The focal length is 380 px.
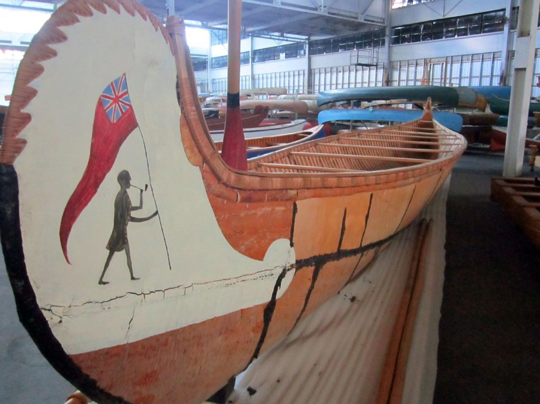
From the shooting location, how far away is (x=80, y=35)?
684 millimetres

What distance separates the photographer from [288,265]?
1162 mm

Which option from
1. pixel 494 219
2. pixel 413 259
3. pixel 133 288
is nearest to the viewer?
pixel 133 288

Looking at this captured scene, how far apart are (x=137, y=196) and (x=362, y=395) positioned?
105 centimetres

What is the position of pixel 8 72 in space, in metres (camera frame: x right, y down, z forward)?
(-14.35, -7.12, 20.62)

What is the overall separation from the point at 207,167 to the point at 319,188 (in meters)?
0.40

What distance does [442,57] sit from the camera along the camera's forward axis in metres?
13.3

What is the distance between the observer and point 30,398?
142 centimetres

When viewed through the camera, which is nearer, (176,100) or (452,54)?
(176,100)

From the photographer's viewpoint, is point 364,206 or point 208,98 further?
point 208,98

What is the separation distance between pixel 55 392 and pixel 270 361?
857 millimetres

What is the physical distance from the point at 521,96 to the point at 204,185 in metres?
5.11

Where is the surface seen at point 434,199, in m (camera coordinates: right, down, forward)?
(1.65, -0.02, 3.78)

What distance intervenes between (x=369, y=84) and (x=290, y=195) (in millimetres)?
16127

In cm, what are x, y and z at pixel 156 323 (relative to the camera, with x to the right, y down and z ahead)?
(-27, 29, 89)

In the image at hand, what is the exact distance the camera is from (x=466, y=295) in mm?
2041

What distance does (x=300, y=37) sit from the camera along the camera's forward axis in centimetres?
1867

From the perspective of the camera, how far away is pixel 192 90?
0.89 m

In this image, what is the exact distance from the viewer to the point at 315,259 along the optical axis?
4.21 feet

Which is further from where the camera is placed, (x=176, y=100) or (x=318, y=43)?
(x=318, y=43)

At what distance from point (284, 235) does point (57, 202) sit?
2.01ft

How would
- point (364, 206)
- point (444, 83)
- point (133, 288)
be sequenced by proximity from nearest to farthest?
point (133, 288)
point (364, 206)
point (444, 83)

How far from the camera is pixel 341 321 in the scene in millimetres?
1704
